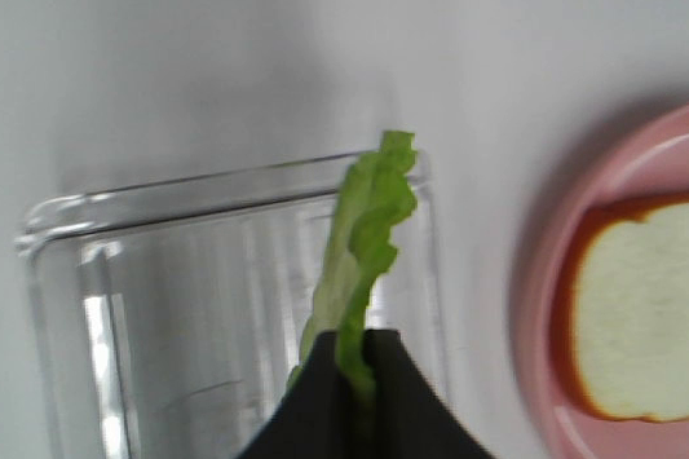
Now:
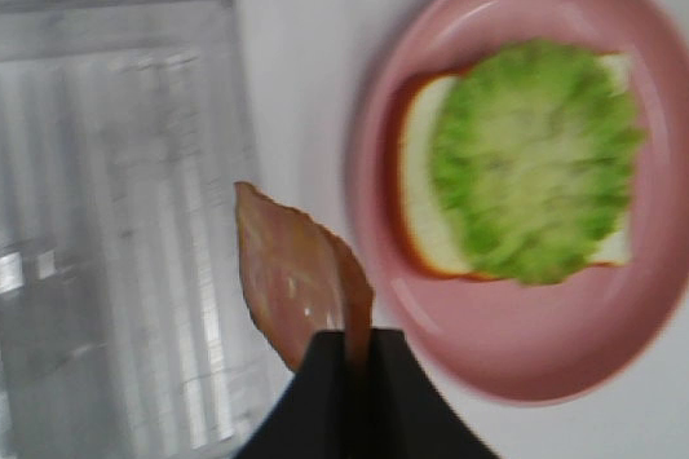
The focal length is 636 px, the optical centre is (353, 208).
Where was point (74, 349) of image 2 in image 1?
out of view
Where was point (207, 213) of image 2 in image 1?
hidden
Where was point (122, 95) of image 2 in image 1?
[309, 242]
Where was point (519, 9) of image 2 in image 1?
out of view
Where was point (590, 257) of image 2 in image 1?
out of view
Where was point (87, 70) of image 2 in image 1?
[280, 220]
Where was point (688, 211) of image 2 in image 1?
out of view
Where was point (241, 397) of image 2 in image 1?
out of view
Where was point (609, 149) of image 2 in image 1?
out of view
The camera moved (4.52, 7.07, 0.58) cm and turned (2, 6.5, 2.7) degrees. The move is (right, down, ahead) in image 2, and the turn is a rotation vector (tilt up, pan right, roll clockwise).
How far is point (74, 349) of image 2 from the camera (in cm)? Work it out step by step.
In image 1: out of view, so can't triangulate
Depth by eye ≈ 25.0 cm
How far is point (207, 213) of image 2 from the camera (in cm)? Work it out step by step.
In image 1: hidden, so can't triangulate
Depth by eye ≈ 27.0 cm
